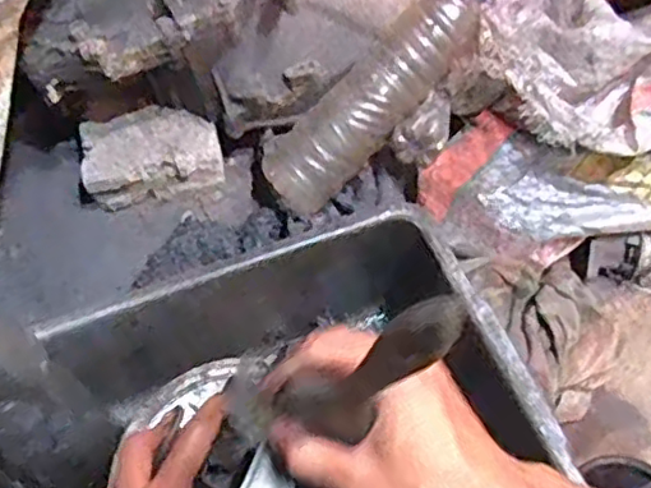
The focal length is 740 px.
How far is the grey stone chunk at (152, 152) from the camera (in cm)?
93.1
